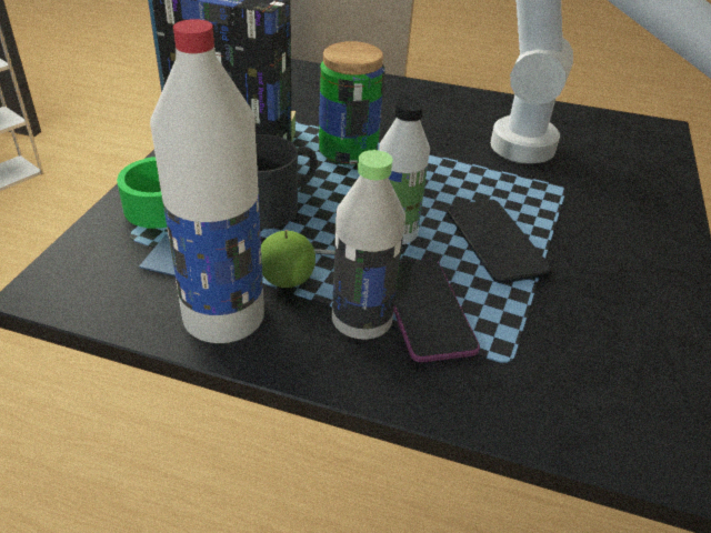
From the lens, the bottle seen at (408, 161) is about 729 mm away.
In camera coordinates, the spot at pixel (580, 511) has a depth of 1409 mm.
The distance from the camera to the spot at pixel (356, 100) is 872 mm.
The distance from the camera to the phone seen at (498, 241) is 807 mm.
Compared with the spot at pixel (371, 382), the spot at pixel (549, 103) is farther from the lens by 297 mm.
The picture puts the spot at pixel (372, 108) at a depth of 892 mm.
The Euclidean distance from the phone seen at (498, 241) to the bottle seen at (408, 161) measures 165 mm.
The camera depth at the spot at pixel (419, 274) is 751 mm.
